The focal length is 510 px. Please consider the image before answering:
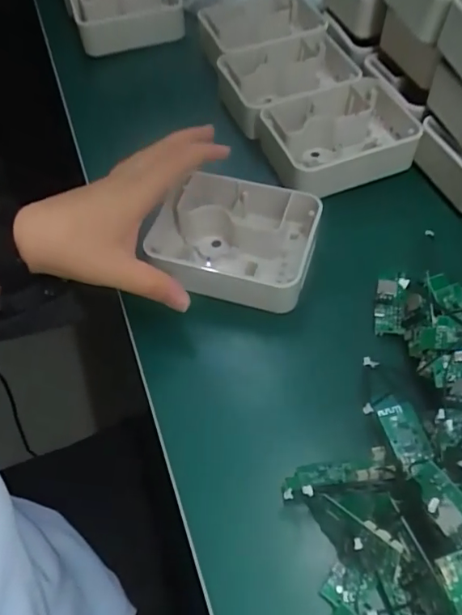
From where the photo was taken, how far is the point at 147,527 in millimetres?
536

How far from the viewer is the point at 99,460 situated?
1.813ft

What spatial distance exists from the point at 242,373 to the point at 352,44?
372mm

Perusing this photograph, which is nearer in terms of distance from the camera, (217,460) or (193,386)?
(193,386)

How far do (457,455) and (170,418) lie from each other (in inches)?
11.41

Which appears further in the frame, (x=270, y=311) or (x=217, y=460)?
(x=217, y=460)

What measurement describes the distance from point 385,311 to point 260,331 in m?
0.10

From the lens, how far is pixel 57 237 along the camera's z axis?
1.127ft

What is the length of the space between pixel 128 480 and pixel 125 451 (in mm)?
30

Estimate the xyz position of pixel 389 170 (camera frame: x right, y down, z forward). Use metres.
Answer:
(0.144, -0.125, 0.470)

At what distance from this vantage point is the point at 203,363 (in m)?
0.45

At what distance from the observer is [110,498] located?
1.778 ft

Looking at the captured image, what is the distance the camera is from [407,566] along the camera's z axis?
0.29 metres

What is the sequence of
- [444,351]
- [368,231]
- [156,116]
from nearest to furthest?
[444,351]
[368,231]
[156,116]

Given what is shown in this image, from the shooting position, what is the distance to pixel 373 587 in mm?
300

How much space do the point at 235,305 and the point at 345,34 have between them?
320 mm

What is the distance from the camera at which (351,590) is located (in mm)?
299

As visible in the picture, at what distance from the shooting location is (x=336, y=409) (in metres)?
0.47

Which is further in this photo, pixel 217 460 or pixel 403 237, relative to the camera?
pixel 217 460

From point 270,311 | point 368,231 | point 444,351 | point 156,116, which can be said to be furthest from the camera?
point 156,116

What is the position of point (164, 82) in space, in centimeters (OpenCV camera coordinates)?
(-8.5, -28.9, 66.2)

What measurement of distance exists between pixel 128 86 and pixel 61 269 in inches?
19.16

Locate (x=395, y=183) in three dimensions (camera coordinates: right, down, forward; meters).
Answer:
(0.152, -0.115, 0.479)
